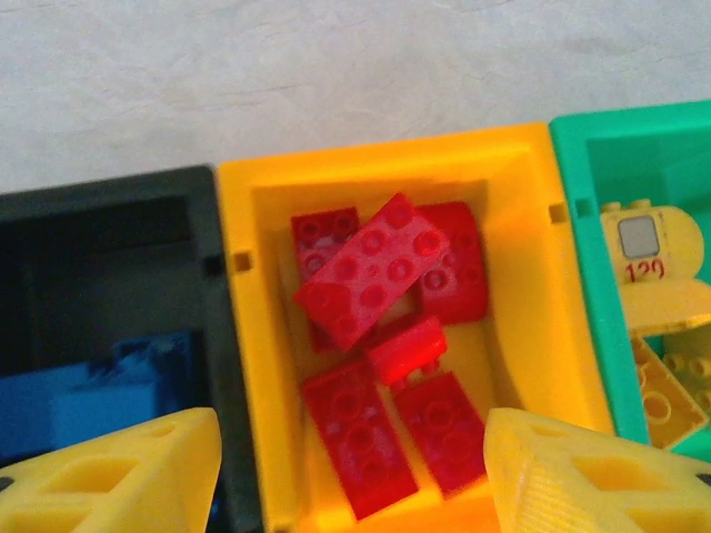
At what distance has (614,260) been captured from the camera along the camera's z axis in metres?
0.201

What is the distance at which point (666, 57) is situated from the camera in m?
0.251

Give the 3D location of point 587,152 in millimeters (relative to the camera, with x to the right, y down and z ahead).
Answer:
(86, -42, 157)

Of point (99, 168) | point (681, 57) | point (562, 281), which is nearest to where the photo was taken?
point (562, 281)

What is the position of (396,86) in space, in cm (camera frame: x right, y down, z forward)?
(2.6, -9.9, 23.6)

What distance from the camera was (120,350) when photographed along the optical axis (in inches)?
7.40

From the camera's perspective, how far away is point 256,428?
0.459 ft

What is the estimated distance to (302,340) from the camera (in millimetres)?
213

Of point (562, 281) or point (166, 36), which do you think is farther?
point (166, 36)

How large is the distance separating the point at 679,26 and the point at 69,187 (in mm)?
327

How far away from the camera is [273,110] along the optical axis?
0.229 metres

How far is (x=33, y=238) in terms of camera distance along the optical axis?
0.160 meters

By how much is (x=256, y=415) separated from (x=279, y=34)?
0.644 ft

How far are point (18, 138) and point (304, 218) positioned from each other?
155mm

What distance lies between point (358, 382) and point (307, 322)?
0.038m

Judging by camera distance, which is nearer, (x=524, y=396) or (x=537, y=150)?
(x=537, y=150)

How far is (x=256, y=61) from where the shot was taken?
23.1 centimetres

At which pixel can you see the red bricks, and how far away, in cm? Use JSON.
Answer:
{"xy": [372, 272], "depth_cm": 17.9}

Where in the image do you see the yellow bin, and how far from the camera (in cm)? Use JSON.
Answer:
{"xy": [524, 279], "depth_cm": 17.9}
